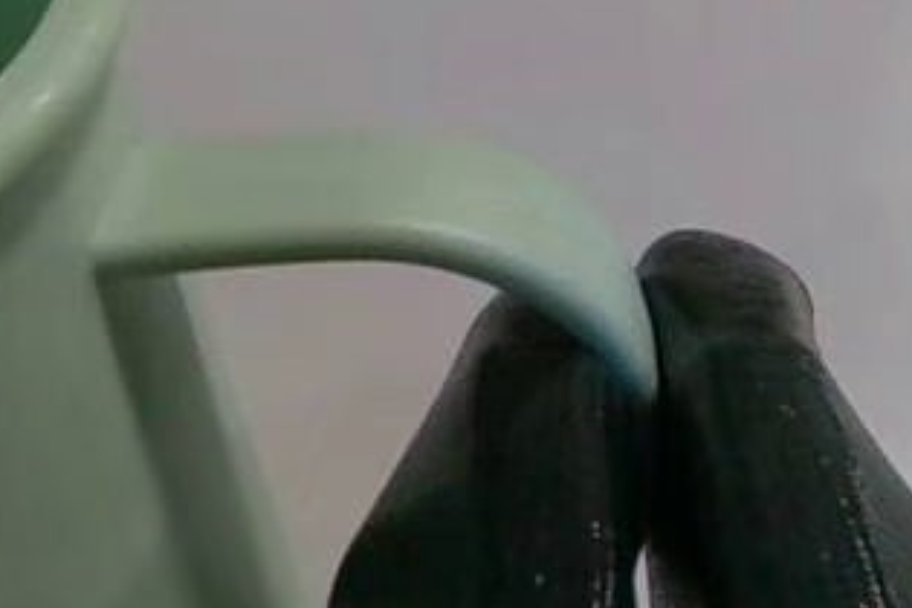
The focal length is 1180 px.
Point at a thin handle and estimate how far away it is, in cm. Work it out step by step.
Position in the image: (296, 198)
Edge pixels: (129, 167), (638, 289)
Apparent size = √((638 - 129)² + (289 - 167)²) = 523 px
Physical size ≈ 3.7 cm
Distance from the camera = focal length × physical size / apparent size = 1180 × 3.7 / 523 = 8.3 cm
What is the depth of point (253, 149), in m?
0.083
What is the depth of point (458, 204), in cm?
7.6
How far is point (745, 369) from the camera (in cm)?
7.3
